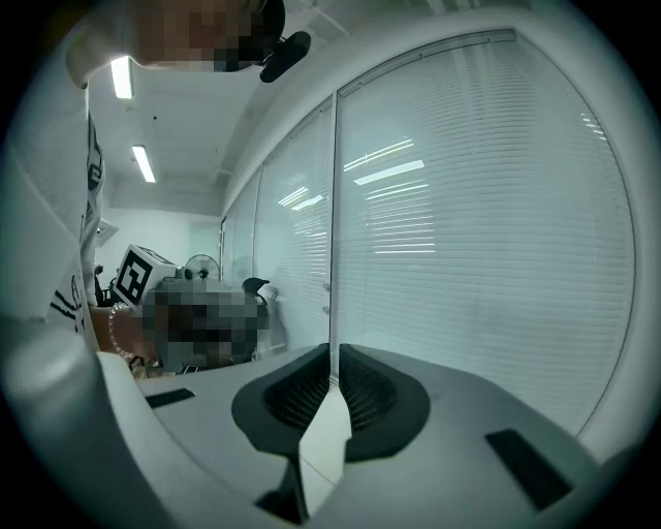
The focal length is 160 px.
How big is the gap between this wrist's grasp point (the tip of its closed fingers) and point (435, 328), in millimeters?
487

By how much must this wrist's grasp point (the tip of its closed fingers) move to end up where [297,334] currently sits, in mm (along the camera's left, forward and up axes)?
(227, 884, -389)

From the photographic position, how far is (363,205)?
625 millimetres

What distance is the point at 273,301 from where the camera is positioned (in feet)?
4.101

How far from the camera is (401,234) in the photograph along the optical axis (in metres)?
0.515

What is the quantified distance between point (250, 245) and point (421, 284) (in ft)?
5.775

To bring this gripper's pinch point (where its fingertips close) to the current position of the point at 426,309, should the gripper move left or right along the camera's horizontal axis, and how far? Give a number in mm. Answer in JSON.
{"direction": "right", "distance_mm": 312}

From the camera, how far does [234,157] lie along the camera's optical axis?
256.4 cm

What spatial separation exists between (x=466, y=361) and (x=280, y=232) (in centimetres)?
126.3

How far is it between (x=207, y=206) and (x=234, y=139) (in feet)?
7.214

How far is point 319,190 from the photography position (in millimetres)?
816

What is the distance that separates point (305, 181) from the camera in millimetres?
922

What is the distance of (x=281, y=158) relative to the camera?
1.192 meters

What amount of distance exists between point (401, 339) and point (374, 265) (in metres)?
0.296

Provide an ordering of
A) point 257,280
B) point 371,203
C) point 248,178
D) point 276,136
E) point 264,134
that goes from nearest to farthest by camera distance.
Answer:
point 371,203
point 257,280
point 276,136
point 264,134
point 248,178

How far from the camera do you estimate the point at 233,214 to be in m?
2.451

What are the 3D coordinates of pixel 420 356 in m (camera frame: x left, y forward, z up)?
(-0.305, 0.452, -0.305)

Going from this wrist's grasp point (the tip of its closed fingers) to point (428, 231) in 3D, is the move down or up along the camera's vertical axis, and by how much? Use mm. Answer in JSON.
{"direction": "up", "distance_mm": 173}

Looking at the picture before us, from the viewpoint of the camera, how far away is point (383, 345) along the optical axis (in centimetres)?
55.5

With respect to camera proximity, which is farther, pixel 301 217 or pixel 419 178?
pixel 301 217

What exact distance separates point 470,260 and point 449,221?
134 mm

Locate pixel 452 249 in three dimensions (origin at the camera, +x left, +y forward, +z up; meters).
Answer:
(-0.364, 0.399, 0.059)

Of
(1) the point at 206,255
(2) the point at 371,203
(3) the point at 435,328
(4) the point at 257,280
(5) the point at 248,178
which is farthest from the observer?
(1) the point at 206,255

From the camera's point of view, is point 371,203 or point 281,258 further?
point 281,258

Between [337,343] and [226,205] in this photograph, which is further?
[226,205]

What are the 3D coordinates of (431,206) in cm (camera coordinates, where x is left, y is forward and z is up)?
(-32.3, 43.9, 20.6)

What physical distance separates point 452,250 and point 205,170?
4716mm
